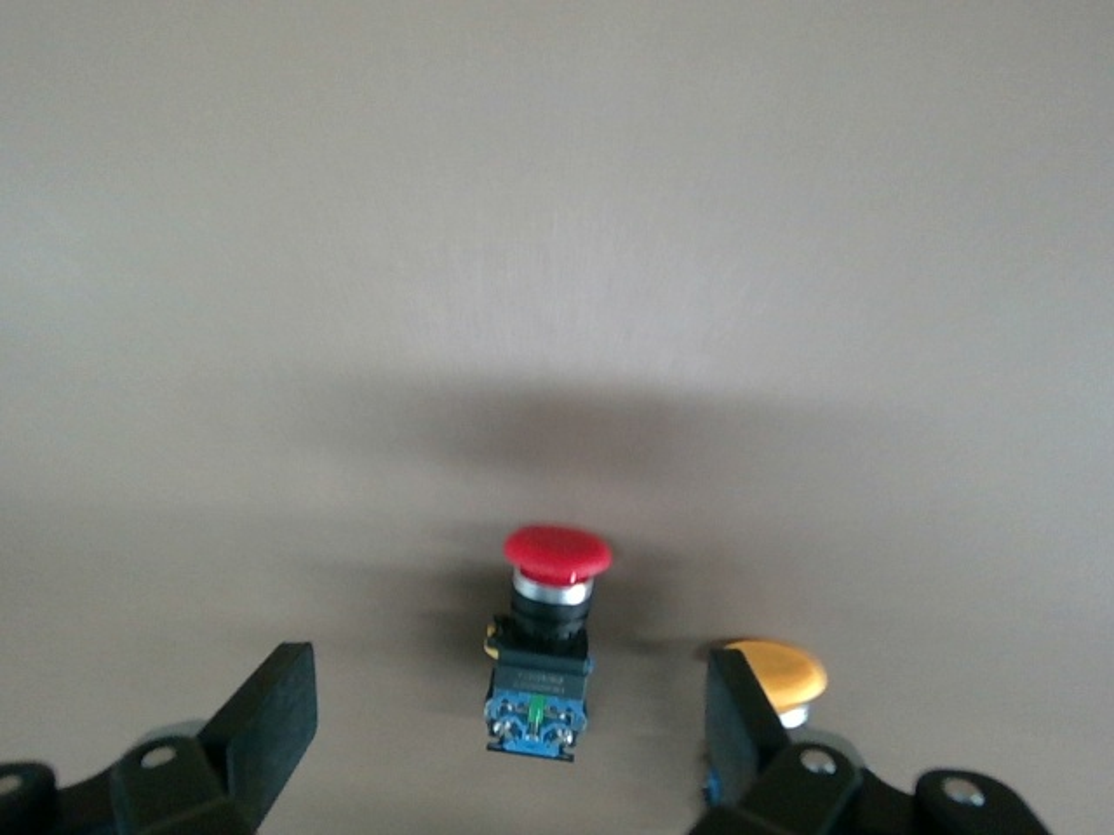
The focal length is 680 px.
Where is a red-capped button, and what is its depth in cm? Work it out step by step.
Pixel: (557, 555)
Edges: (503, 550), (610, 562)
Apparent span = sqrt((610 - 503)^2 + (562 - 550)^2) = 108 px
True span: about 3.5 cm
Distance from the camera = focal length * true span / apparent span = 680 * 3.5 / 108 = 22.0 cm
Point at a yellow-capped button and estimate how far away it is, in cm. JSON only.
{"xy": [778, 674], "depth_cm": 22.7}
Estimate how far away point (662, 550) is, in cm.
24.3
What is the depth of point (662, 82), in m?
0.221
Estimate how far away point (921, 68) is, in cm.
21.7
